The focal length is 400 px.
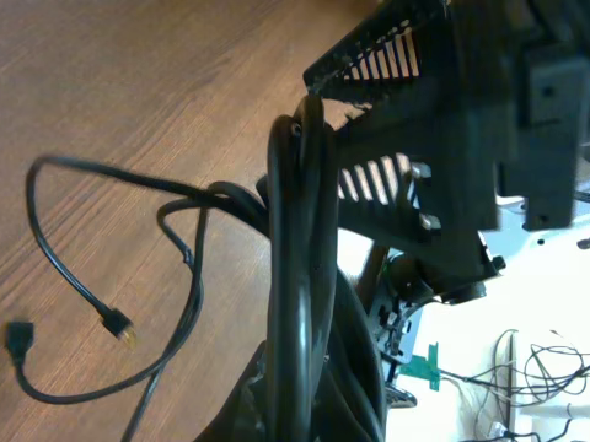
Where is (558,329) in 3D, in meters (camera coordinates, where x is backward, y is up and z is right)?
(-1.773, -0.488, 1.182)

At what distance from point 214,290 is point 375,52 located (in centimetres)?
31.9

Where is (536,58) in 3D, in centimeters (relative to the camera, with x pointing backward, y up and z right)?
(-10.0, 4.1, 6.1)

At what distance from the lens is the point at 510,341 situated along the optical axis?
172.5cm

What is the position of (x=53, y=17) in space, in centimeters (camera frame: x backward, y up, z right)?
(-49.5, 25.5, -30.2)

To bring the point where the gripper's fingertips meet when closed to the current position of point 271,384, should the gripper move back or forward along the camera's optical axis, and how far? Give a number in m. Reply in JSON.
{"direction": "back", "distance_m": 0.026}

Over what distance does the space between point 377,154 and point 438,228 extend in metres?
0.03

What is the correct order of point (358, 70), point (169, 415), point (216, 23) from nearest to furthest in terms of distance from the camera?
point (358, 70), point (169, 415), point (216, 23)

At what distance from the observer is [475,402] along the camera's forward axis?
1576mm

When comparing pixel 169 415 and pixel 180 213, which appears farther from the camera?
pixel 180 213

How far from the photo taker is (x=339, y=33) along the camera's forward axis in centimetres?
71.1

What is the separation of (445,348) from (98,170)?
156.1cm

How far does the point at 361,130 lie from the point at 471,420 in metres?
1.76

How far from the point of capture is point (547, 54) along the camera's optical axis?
3.92 inches

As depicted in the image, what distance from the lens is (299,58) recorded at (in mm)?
644

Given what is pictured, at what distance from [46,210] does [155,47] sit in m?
0.27

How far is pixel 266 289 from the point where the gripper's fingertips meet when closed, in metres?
0.37

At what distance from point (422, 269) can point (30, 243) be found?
0.41m

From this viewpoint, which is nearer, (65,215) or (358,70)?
(358,70)

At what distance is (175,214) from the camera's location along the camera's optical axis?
0.46 metres

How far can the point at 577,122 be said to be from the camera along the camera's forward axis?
107 mm

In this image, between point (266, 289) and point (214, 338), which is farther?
point (266, 289)

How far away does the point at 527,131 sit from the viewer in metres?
0.11

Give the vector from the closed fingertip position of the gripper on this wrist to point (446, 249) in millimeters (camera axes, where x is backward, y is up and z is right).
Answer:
(-34, 24, 50)

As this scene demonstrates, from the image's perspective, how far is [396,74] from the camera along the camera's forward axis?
19.9cm

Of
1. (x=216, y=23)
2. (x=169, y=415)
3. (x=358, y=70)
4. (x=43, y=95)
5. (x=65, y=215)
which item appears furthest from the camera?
(x=216, y=23)

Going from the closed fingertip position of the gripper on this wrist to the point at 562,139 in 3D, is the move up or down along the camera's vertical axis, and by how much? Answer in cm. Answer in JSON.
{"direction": "up", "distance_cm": 5.7}
